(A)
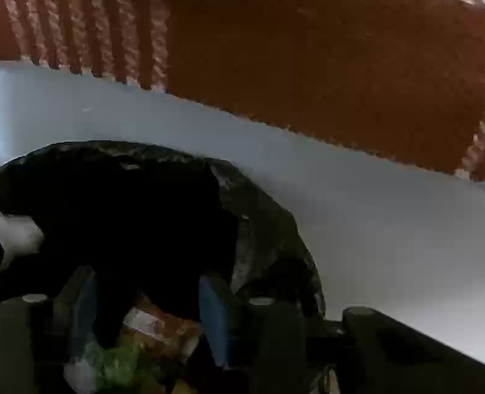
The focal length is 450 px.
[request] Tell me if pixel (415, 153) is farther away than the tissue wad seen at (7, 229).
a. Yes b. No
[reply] b
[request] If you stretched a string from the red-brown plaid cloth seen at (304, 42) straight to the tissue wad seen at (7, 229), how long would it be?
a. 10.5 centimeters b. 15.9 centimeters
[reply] b
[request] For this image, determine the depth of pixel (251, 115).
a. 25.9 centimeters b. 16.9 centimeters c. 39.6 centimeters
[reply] b
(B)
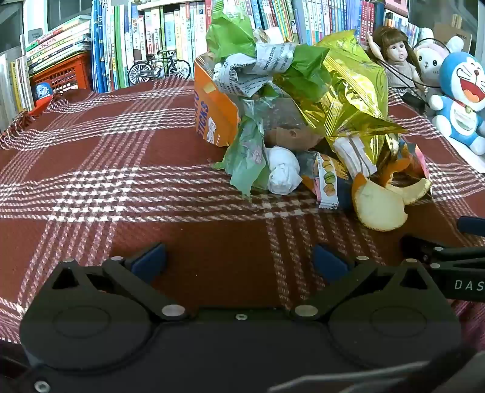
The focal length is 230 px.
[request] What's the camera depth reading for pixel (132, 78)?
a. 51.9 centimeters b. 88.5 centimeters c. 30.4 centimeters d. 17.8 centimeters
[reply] a
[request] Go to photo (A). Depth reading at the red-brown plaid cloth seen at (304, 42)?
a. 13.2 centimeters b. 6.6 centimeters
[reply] a
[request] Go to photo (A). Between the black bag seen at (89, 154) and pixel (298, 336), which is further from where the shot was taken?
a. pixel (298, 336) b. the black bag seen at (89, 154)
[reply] b
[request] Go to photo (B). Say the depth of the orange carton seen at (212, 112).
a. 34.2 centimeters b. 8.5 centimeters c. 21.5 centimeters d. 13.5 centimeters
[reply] c
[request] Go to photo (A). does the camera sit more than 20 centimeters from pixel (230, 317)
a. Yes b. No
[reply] b
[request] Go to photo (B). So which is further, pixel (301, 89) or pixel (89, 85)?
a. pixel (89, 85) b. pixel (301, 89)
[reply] a
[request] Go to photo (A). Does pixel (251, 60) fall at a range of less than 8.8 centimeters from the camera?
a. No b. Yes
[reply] a
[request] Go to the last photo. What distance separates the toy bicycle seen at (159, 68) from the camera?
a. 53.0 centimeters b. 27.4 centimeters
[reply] a
